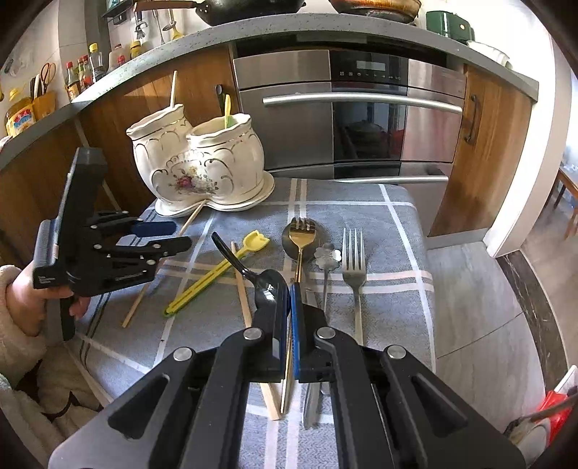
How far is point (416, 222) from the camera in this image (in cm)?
24.5

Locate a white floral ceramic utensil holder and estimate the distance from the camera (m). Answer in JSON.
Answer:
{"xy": [202, 166], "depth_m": 0.230}

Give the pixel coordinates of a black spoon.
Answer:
(253,274)

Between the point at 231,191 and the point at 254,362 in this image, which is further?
the point at 231,191

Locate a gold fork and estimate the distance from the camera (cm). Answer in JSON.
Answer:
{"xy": [299, 238], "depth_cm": 22.7}

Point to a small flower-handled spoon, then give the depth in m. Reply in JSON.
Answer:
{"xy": [327, 263], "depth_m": 0.217}

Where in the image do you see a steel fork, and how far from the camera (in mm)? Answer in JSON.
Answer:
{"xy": [354, 260], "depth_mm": 217}

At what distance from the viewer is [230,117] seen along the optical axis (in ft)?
0.833

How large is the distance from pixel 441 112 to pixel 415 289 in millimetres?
513

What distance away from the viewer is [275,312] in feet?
0.306

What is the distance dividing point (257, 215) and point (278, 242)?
0.057 meters

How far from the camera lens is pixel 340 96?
14.47 inches

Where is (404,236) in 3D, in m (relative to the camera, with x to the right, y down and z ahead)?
(0.135, 0.001, 0.230)

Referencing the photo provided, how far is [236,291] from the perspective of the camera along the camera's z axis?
20.8 cm

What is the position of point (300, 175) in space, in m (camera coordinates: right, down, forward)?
(0.035, -0.154, 0.544)

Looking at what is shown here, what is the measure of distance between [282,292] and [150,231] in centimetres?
20.2

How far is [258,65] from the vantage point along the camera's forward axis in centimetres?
35.1

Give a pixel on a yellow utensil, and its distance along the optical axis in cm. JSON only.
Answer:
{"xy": [213, 278], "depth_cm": 21.3}

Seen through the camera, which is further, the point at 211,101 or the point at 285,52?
the point at 211,101

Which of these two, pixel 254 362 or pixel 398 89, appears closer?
pixel 254 362

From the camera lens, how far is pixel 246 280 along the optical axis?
0.216 metres

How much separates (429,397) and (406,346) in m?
0.122

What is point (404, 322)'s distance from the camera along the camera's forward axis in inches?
6.39
